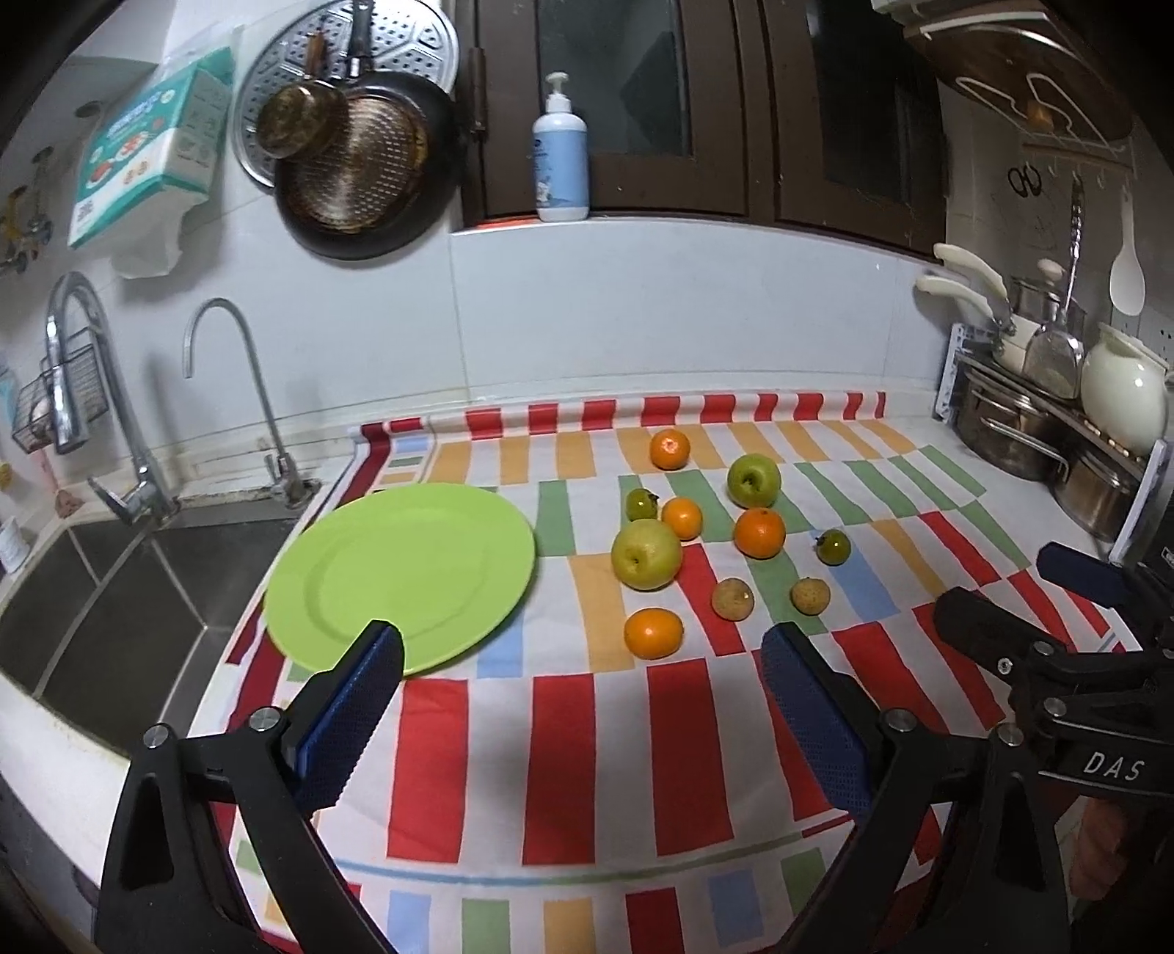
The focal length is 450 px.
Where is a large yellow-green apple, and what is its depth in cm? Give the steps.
Position in the image: (646, 555)
Edge pixels: (646, 518), (646, 591)
Size in the image = 591 - 518 = 73 px
Actual size ≈ 4.9 cm
Depth = focal length × actual size / size in the image = 450 × 4.9 / 73 = 30.2 cm
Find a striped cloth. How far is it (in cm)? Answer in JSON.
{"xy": [558, 749], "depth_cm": 21.3}
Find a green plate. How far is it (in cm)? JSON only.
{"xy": [400, 577], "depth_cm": 32.6}
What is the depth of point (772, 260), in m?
0.456
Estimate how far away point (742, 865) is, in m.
0.148
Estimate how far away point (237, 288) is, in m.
0.400
